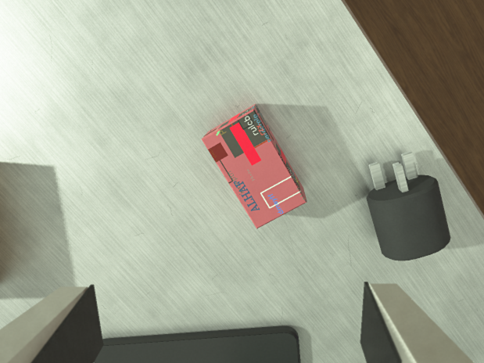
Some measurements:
how far left-right is the charger relative to the hand
[A] 9.4 cm right [B] 9.4 cm left
Answer:
A
Nearer to the end effector: pixel 57,13 or the box at 255,167?
[A] the box at 255,167 [B] pixel 57,13
Answer:
A
If the end effector travels 8 cm straight along where it's pointed, does it stop short of the charger?
[A] Yes [B] No
Answer:
A
